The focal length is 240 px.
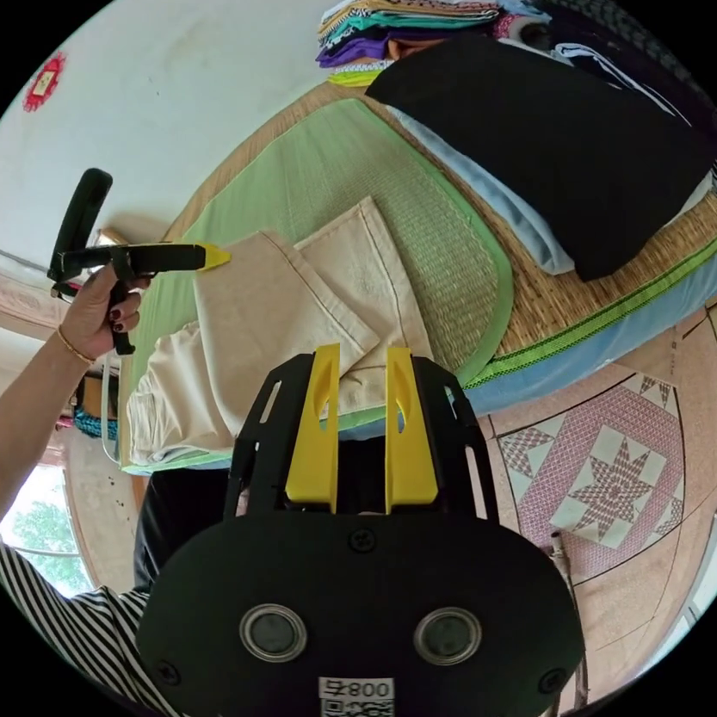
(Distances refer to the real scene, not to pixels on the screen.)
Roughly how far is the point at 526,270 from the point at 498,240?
50mm

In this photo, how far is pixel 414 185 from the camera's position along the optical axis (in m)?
0.296

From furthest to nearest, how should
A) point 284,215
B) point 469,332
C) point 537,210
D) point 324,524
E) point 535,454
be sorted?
point 535,454, point 284,215, point 469,332, point 537,210, point 324,524

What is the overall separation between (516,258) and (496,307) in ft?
0.217

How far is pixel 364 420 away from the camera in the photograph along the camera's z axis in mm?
250

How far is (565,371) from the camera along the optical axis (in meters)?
0.199

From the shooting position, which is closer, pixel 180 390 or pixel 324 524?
pixel 324 524

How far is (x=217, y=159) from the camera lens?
0.923 meters

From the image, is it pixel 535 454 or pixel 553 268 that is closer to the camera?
pixel 553 268

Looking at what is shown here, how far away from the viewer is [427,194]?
281mm

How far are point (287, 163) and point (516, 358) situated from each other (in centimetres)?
71.4

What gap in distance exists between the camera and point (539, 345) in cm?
19.1

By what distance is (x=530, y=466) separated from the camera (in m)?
0.682

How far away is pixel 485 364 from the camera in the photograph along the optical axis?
0.689 feet

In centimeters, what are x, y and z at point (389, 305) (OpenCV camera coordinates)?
(3.5, -6.0, 26.6)

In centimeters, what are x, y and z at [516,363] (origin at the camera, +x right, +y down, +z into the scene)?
(15.0, 0.5, 20.0)

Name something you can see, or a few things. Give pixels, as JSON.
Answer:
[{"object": "beige jeans", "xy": [284, 322]}]

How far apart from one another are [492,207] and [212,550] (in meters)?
0.354
